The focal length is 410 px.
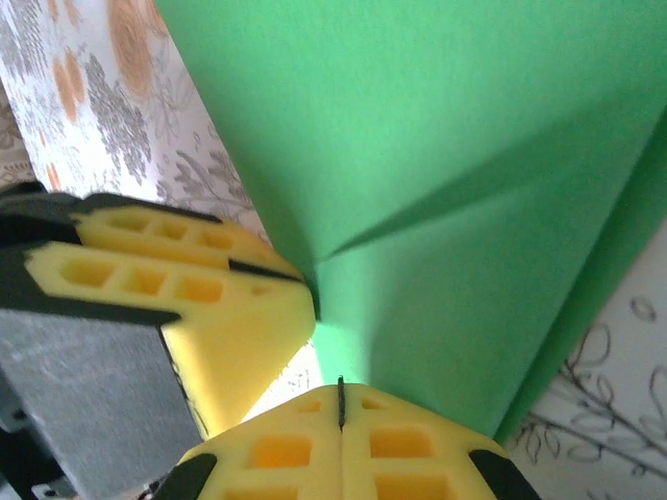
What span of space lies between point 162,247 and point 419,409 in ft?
0.241

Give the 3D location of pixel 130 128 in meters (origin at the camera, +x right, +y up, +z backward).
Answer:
(-0.095, 0.056, -0.186)

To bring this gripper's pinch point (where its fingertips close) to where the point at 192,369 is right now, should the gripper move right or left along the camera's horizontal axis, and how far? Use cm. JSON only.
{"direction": "left", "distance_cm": 3.0}

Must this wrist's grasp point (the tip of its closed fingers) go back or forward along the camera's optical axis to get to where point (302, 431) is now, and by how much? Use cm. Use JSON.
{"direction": "back", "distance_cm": 2.3}

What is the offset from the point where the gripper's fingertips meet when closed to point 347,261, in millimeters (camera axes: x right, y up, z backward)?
(1, 33, -1)

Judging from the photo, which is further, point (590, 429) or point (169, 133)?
point (169, 133)

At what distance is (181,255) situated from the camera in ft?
0.345

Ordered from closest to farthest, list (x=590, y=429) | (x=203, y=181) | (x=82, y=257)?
(x=590, y=429), (x=82, y=257), (x=203, y=181)

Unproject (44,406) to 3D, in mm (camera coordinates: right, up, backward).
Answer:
(-59, -32, -81)

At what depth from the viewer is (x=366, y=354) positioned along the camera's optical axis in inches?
3.73

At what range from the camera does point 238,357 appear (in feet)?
0.291

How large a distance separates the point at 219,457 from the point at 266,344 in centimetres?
3.5

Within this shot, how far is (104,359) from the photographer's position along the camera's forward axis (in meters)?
0.078

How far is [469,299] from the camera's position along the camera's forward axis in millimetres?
67

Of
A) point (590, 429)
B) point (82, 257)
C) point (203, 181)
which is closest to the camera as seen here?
point (590, 429)

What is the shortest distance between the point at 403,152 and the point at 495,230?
0.88 inches

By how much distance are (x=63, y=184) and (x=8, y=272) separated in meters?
0.375

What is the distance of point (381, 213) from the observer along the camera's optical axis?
0.270 feet

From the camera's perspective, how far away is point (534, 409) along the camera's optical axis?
70 mm

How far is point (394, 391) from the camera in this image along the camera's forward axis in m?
0.089

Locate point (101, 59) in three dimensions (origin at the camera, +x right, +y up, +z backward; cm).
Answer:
(-11.0, 8.9, -18.8)

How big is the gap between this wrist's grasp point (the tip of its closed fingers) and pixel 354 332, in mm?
17

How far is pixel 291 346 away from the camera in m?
0.102

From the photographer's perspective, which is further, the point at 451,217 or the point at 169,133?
the point at 169,133

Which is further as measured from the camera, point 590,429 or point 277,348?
point 277,348

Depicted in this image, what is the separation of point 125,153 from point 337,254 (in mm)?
160
